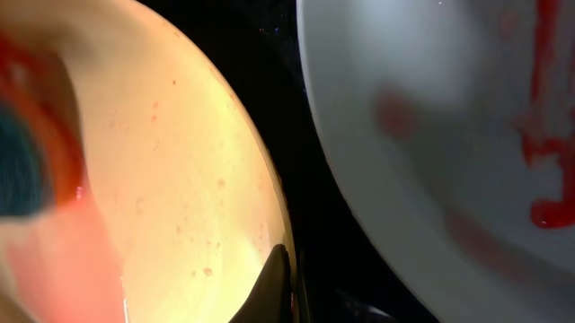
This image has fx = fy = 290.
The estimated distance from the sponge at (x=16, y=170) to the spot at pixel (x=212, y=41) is 115 mm.
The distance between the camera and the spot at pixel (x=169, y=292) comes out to 119 mm.
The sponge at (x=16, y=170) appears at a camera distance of 133 mm.
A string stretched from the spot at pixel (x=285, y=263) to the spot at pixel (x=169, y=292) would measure 67 mm.
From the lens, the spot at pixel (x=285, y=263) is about 79 mm away.
